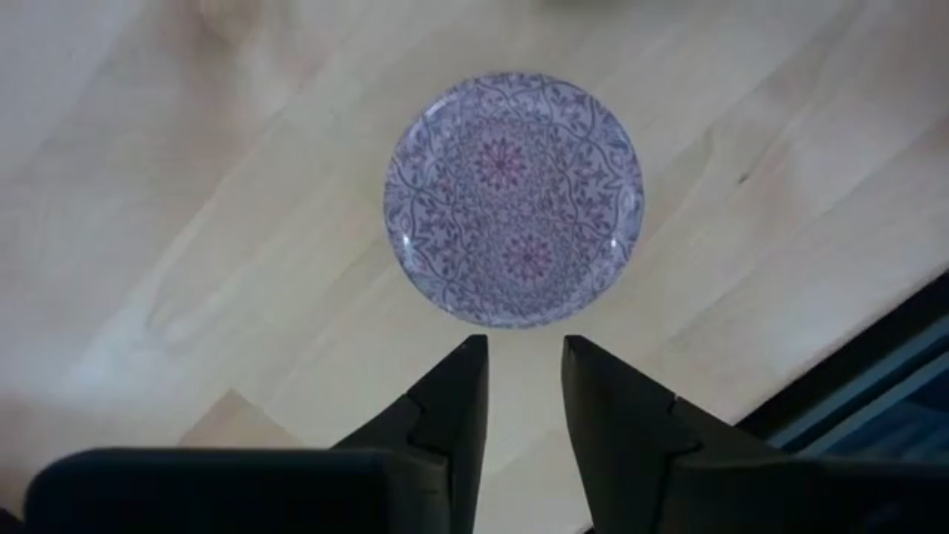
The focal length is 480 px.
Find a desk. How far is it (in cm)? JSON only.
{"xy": [178, 178], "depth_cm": 15.4}
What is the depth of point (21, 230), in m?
0.159
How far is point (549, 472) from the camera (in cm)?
19.3
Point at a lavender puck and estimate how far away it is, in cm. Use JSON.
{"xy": [515, 198], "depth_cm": 11.8}
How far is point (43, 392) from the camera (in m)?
0.177
